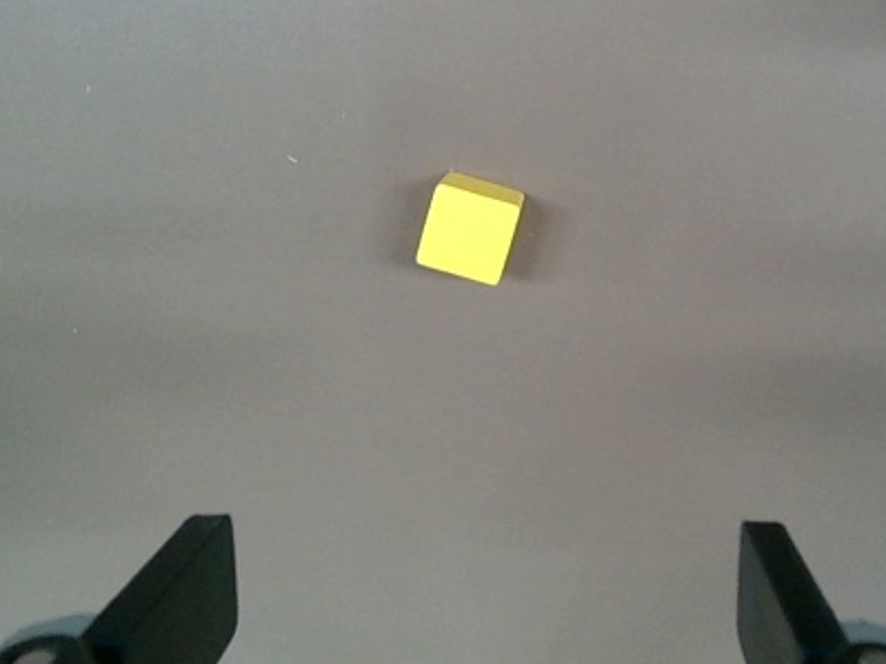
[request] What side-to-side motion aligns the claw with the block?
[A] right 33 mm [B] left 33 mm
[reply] B
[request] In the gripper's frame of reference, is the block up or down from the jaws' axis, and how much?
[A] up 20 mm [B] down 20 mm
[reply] A
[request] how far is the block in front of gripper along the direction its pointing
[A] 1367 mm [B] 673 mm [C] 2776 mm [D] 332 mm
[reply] D
